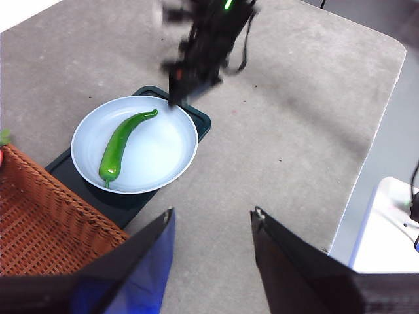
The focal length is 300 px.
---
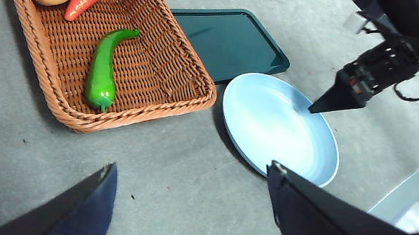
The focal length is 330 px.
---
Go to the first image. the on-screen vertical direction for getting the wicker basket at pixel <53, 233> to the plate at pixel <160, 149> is up
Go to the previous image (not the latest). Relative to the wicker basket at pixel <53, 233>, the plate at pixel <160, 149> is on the right in the image.
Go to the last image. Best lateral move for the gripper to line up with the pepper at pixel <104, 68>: left.
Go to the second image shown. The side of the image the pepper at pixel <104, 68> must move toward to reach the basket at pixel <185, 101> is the right.
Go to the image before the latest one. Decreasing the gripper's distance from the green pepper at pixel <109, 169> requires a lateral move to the left.
